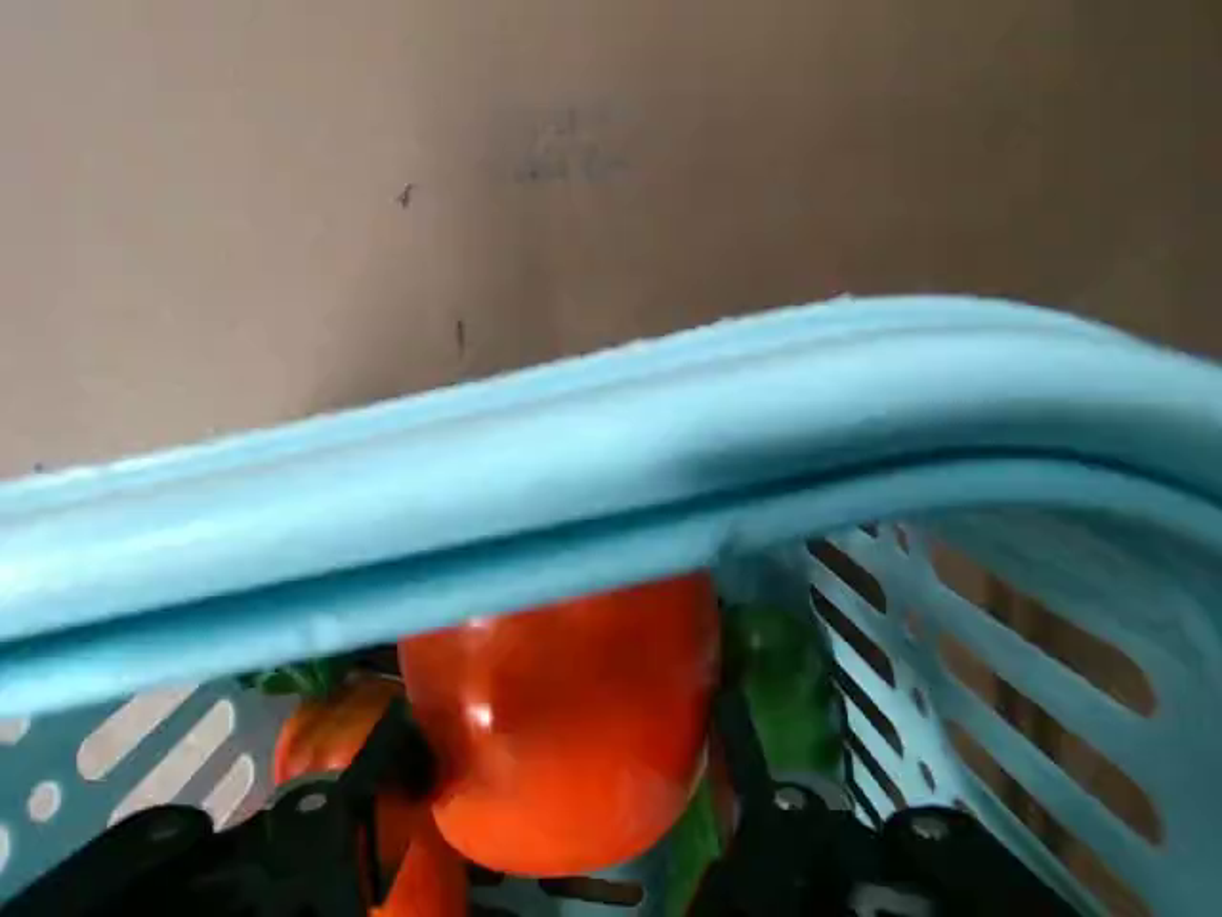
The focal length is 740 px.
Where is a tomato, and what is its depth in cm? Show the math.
Pixel: (562, 711)
Endpoints: (441, 765), (706, 709)
Size in the image = √((706 - 441)² + (765 - 709)²) = 271 px
Real size ≈ 5.0 cm
Distance from the camera = focal length · real size / size in the image = 740 · 5.0 / 271 = 13.7 cm
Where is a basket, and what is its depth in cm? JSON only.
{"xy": [974, 482], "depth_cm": 5.0}
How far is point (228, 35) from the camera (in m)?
0.172
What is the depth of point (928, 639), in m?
0.131
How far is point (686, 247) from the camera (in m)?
0.189
